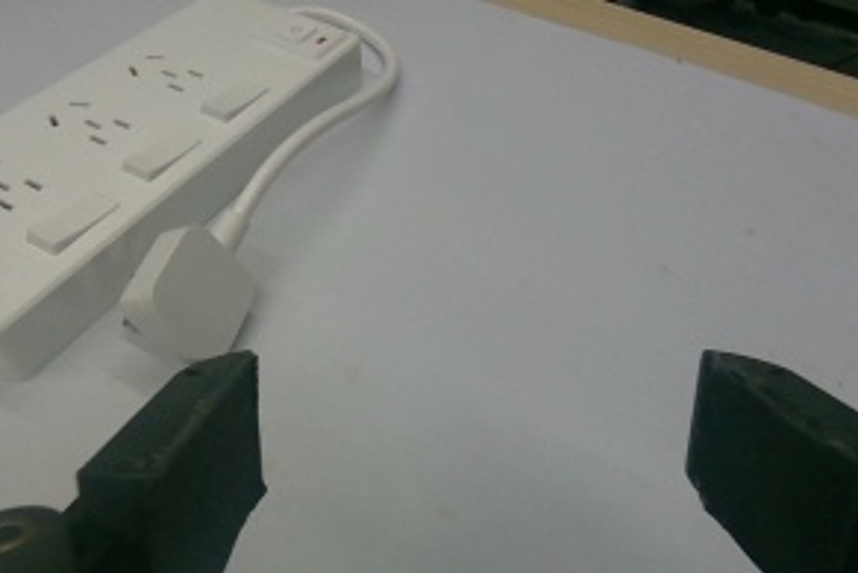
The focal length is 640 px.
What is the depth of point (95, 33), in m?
0.34
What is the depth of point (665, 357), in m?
0.23
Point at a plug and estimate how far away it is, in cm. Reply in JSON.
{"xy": [186, 301], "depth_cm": 20.1}
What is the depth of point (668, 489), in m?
0.20
